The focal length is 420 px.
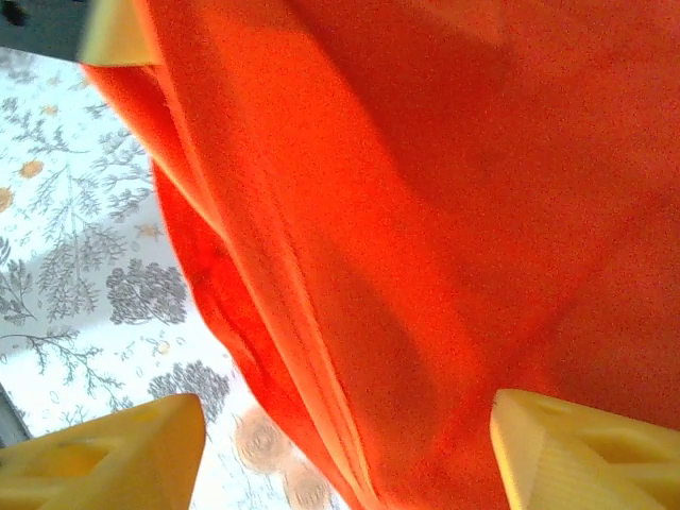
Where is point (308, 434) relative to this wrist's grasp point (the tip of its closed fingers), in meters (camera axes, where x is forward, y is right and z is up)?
(0.159, -0.022, -0.074)

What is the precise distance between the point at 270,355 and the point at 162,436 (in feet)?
0.61

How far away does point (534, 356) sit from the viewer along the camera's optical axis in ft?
0.81

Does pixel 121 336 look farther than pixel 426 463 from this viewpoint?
Yes

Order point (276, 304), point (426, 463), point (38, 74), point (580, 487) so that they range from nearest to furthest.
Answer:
point (580, 487)
point (276, 304)
point (426, 463)
point (38, 74)

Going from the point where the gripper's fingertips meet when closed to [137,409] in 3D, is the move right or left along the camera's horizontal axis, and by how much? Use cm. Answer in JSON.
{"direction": "left", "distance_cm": 4.2}

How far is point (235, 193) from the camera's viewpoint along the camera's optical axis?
0.427 feet

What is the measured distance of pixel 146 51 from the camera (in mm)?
114

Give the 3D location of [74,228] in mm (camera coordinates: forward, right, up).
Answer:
(341, -223, 21)

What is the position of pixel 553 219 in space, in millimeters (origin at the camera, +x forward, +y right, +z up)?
(270, 137, 23)

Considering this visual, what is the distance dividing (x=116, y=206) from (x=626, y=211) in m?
0.38

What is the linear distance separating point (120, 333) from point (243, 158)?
0.23m

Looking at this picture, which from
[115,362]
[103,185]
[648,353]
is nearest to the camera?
[648,353]

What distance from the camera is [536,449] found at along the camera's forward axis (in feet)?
0.24

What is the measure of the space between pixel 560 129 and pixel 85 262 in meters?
0.37

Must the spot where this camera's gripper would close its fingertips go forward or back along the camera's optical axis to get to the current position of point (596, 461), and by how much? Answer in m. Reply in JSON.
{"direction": "back", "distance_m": 0.032}

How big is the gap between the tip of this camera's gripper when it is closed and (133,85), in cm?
12.2

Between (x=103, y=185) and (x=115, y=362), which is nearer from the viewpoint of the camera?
(x=115, y=362)

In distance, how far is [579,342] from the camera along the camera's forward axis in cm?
24.9

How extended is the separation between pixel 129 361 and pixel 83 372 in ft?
0.11

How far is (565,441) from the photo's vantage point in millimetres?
67

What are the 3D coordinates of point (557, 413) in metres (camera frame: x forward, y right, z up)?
(0.078, 0.041, -0.030)

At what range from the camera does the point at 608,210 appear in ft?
0.88

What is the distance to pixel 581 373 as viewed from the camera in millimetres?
244

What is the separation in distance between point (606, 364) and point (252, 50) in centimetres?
25.3

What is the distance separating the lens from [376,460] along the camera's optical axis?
0.19m

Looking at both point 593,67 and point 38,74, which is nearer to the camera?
point 593,67
